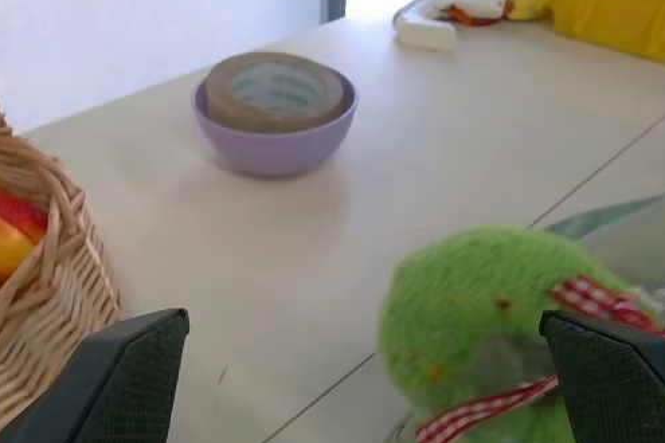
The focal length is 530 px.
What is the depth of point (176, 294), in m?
0.341
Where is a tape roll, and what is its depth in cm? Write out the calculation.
Pixel: (272, 93)
Edges: (207, 92), (343, 92)
Apparent size = 343 - 207 = 136 px
Physical size ~ 10.6 cm
Depth = focal length * physical size / apparent size = 530 * 10.6 / 136 = 41.3 cm
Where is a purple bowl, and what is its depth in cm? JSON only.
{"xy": [293, 153], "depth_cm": 40.1}
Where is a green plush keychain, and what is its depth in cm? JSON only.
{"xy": [460, 341], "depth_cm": 12.6}
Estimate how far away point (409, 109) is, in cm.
51.9
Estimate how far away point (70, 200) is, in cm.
26.0
